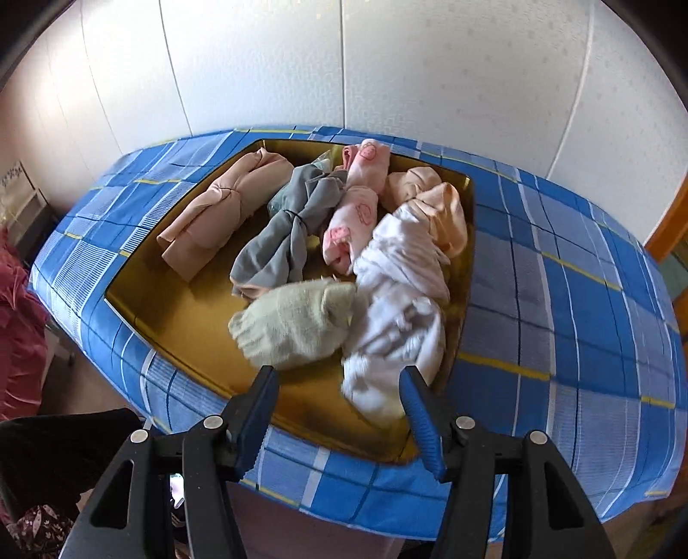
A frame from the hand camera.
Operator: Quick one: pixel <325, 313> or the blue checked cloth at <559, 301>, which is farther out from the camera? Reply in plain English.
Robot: The farther one is the blue checked cloth at <559, 301>.
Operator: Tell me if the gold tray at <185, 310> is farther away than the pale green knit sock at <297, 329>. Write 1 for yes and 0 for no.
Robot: 1
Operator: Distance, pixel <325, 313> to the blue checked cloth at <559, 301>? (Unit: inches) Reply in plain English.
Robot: I'd say 10.2 inches.
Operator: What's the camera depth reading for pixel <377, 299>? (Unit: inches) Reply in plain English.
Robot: I'd estimate 6.1 inches.
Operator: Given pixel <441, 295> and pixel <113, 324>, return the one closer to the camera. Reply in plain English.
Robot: Pixel <441, 295>.
